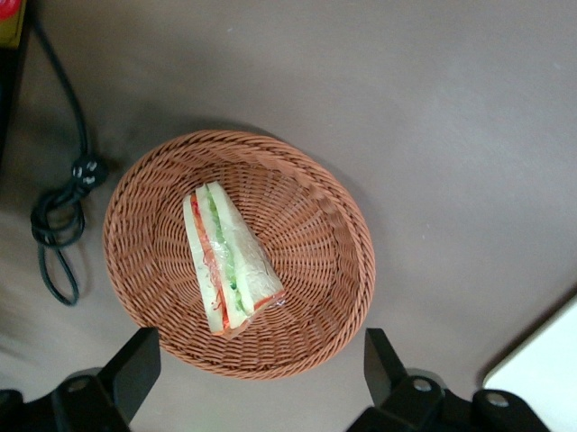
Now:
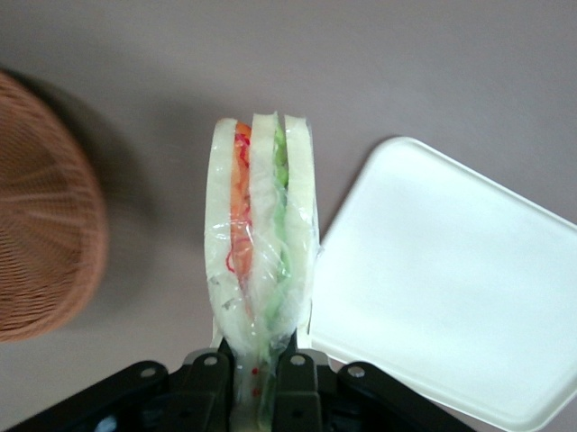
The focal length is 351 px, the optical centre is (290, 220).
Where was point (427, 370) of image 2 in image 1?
out of view
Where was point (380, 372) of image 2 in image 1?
on the gripper
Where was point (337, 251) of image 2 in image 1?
[560, 331]
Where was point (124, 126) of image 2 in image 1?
[389, 203]
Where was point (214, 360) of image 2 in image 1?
on the gripper
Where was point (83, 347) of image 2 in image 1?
[287, 380]
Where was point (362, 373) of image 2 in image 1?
on the gripper
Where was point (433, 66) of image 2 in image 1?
out of view
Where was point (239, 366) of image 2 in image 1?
on the gripper
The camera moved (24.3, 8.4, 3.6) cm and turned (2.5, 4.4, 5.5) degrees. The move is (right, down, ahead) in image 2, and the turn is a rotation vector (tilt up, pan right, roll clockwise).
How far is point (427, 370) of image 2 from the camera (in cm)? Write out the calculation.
Same point in image 1: out of view, so can't triangulate
Depth ≈ 43.9 cm
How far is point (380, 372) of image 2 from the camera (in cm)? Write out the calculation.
Same point in image 1: it moves with the camera, so can't triangulate
Depth ≈ 11.0 cm
